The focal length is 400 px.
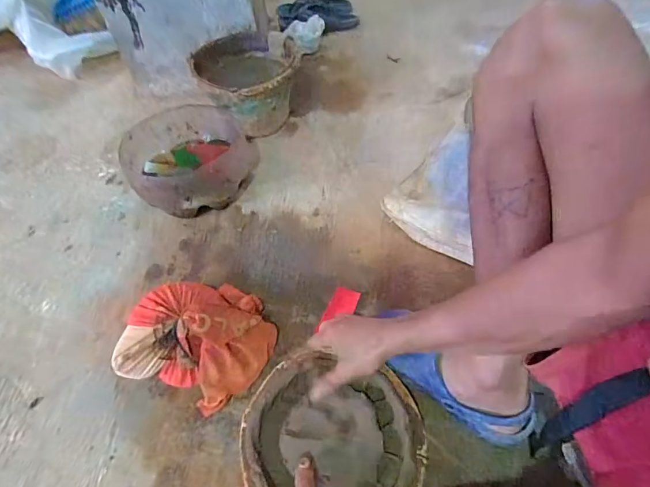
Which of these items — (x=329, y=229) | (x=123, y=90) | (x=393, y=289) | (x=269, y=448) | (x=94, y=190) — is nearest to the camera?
(x=269, y=448)

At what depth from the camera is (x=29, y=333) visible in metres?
0.681

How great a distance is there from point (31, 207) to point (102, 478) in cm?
63.1

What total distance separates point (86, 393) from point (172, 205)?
36.3cm

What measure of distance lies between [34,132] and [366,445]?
45.28 inches

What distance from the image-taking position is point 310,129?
37.97 inches

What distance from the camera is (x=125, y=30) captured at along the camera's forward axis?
1.001m

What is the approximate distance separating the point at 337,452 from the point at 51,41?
132.3cm

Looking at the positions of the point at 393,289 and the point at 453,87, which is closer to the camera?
the point at 393,289

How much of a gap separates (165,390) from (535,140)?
1.962 ft

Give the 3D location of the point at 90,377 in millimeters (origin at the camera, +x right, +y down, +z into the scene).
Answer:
(-368, 211, 625)

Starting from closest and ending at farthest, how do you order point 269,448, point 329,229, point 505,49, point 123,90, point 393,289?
1. point 505,49
2. point 269,448
3. point 393,289
4. point 329,229
5. point 123,90

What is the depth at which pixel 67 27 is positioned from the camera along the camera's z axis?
125.8cm

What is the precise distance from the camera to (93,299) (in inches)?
27.79

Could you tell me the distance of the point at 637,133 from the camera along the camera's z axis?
341mm

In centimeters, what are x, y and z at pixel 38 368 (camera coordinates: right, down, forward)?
(-46.1, 20.1, 64.0)

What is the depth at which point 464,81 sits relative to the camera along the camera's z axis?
3.458 ft

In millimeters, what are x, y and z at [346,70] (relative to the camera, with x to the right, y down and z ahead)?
(60, -494, 1134)

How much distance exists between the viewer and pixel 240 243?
781 millimetres

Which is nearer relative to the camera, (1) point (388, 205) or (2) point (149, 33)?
(1) point (388, 205)

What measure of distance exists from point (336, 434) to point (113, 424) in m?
0.333

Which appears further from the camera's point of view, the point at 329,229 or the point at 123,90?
the point at 123,90

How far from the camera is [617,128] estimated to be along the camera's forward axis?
347 mm
